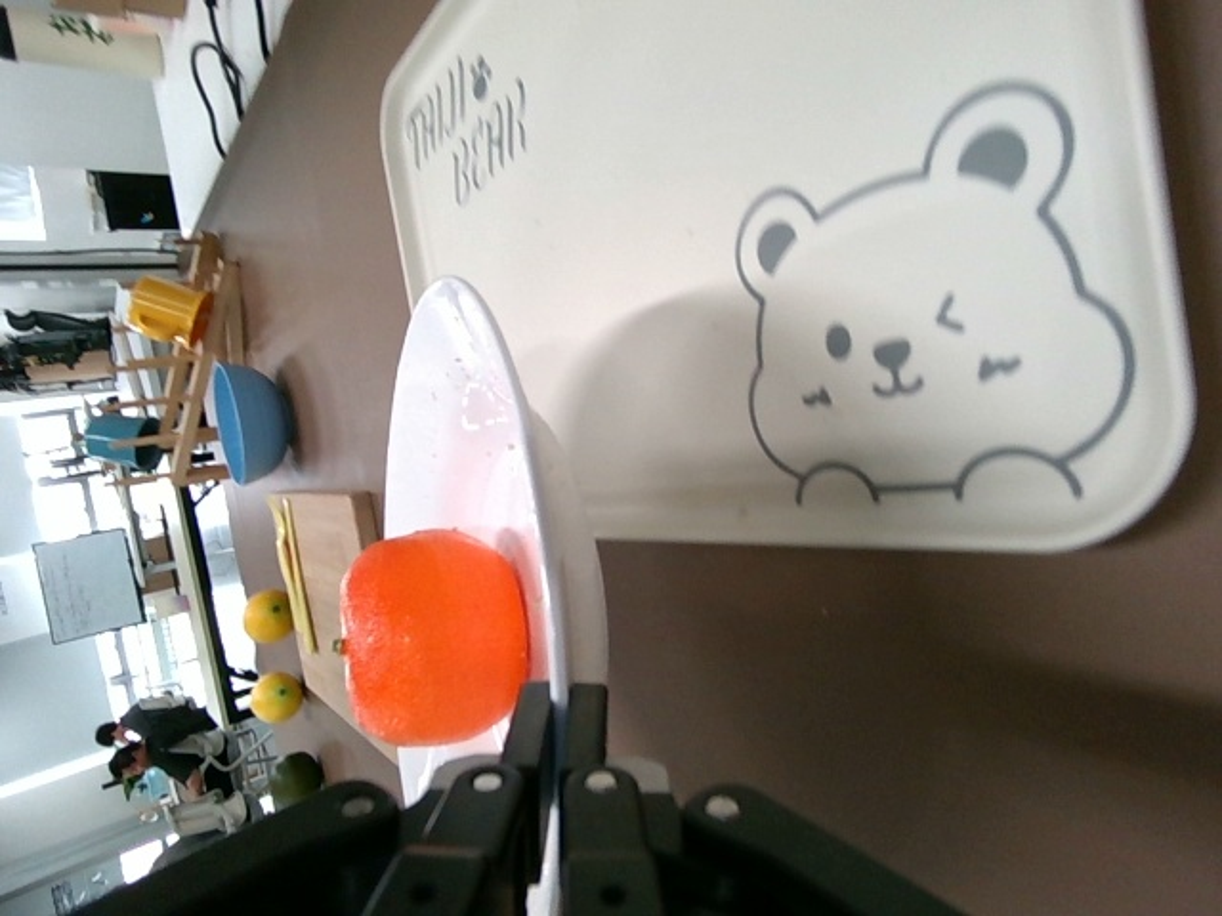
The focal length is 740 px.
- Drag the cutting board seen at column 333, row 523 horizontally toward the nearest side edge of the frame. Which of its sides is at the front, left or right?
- Left.
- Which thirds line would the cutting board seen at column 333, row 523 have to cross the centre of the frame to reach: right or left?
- Right.
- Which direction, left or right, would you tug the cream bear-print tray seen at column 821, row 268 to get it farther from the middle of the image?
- Right.
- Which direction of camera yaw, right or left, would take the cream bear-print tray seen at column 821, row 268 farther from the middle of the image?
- Left.
